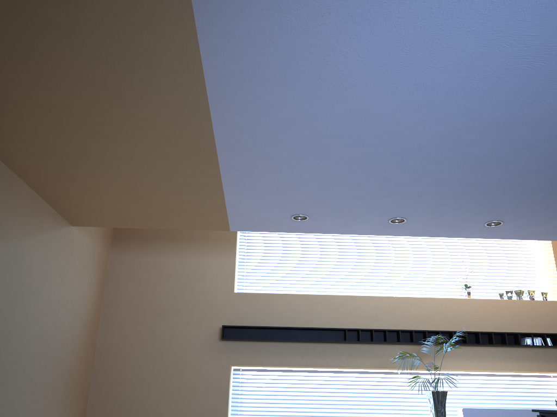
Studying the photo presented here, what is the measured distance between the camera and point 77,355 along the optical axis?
672 centimetres

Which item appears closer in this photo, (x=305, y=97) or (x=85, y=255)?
(x=305, y=97)

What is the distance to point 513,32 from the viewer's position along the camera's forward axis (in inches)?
114

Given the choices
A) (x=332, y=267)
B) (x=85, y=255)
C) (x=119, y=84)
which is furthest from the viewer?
(x=332, y=267)

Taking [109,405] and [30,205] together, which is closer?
[30,205]

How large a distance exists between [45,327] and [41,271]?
2.29 ft

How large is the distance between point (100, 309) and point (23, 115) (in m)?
4.45

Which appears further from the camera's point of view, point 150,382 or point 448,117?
point 150,382

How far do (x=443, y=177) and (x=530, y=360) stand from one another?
4586 millimetres

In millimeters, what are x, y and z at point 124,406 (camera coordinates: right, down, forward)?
(-2306, 2774, 7210)

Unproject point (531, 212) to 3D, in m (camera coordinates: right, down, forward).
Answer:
(2.95, -0.10, 5.62)

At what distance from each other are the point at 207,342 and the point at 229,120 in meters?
4.65

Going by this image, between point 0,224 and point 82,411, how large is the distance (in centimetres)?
362

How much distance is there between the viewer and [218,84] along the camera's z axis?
3.42m

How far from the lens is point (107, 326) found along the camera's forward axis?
24.9 feet

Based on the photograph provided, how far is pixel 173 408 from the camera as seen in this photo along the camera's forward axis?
7.22 metres

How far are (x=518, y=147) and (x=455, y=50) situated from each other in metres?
1.57

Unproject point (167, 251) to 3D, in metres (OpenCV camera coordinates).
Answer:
(-1.86, 0.51, 8.05)

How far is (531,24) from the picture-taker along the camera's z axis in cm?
282

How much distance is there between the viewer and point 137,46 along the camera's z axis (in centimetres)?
306

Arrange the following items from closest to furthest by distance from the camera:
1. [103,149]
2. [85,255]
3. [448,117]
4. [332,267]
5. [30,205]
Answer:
[448,117]
[103,149]
[30,205]
[85,255]
[332,267]

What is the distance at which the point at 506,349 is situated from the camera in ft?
25.3

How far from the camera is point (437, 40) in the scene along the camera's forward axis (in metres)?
2.96
